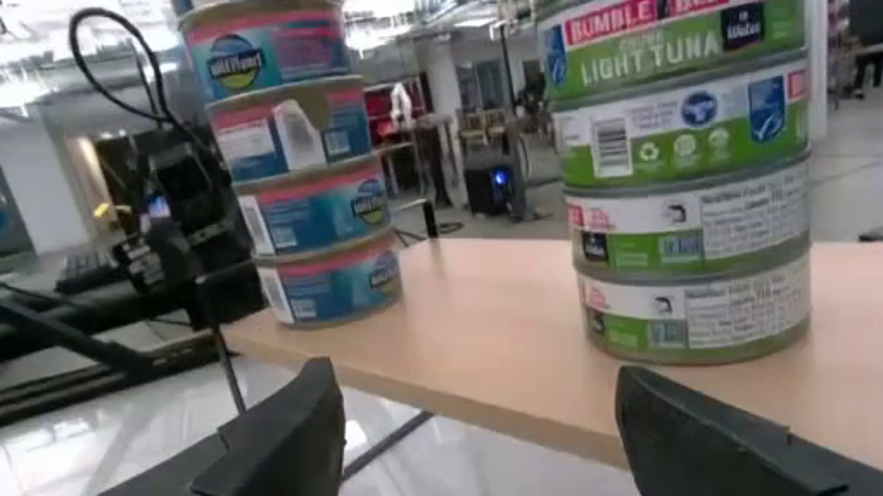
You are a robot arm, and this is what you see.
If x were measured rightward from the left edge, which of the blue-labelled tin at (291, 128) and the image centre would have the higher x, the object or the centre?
the centre

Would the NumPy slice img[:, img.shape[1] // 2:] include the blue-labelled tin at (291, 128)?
no

